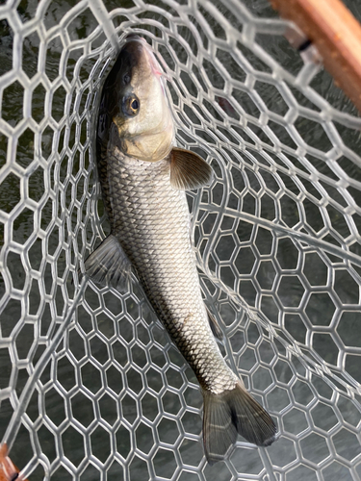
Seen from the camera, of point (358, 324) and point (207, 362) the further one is point (358, 324).
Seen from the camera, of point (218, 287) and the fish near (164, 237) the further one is point (218, 287).
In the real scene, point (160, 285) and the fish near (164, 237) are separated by 1.8 inches, point to point.
